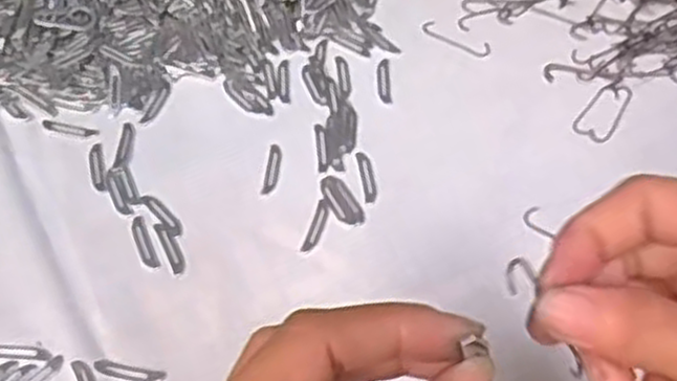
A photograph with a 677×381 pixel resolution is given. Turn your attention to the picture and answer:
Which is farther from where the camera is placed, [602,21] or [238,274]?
[602,21]

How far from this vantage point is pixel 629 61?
0.476 m

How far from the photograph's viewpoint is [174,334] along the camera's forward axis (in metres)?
0.402

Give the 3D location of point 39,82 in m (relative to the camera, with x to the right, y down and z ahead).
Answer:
(-0.175, -0.064, 0.470)

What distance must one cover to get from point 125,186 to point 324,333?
0.283m

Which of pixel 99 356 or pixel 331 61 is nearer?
pixel 99 356

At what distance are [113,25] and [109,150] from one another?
0.083m

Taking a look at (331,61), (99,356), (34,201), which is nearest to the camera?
(99,356)

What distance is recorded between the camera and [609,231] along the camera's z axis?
22.8 centimetres

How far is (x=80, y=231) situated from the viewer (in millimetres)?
430

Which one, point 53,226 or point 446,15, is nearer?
point 53,226

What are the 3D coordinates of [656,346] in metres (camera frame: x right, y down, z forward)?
(0.081, 0.040, 0.212)

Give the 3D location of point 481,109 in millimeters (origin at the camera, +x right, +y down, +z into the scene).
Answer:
(81, -46, 462)

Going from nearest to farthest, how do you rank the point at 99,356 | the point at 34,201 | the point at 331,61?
the point at 99,356, the point at 34,201, the point at 331,61

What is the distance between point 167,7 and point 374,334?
0.352 meters

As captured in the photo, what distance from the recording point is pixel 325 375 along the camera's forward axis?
185 mm

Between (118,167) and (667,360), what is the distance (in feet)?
1.048

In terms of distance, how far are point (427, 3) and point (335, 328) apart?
353mm

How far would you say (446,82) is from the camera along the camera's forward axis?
472 millimetres

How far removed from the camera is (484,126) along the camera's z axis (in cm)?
45.6

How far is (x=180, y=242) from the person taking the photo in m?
0.427

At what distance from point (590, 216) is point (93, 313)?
0.269m

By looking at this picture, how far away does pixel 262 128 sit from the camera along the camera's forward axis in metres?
0.461
